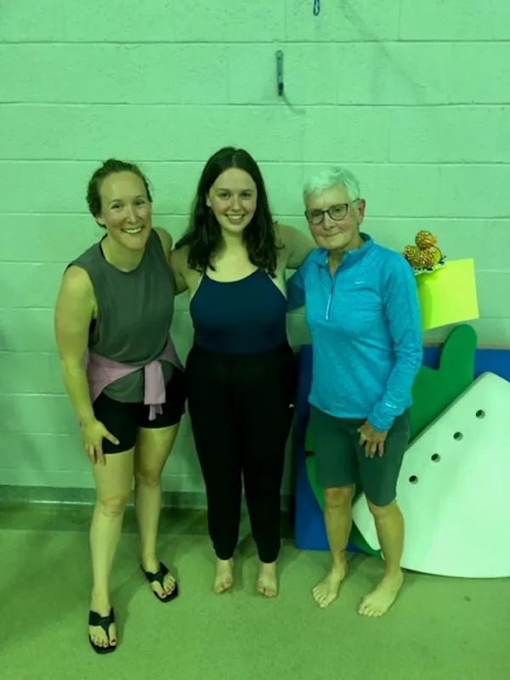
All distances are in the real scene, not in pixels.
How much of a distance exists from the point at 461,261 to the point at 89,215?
122 cm

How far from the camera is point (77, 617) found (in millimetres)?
2092

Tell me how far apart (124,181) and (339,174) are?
22.1 inches

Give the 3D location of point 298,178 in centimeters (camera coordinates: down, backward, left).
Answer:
(-53, -209, -14)

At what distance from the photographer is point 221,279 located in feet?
5.90

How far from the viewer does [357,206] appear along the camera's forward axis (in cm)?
171

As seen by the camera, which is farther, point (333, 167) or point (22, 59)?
point (22, 59)

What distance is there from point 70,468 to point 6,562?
1.38 feet

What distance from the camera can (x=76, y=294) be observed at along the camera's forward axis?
168 cm

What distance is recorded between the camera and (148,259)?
1.81 m

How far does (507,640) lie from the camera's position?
1976 mm

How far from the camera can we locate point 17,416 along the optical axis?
98.8 inches

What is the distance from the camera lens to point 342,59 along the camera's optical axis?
6.44ft

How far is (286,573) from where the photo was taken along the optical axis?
228cm

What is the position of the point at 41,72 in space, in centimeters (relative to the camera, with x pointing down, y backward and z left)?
(-85, -204, 68)

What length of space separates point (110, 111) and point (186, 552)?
157 centimetres

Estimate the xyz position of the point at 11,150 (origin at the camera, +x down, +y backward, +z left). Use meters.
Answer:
(-0.62, -2.12, 0.80)

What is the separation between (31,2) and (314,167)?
3.31 feet

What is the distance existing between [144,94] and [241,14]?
38 cm

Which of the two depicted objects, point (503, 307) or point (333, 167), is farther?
point (503, 307)

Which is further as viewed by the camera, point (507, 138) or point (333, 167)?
point (507, 138)
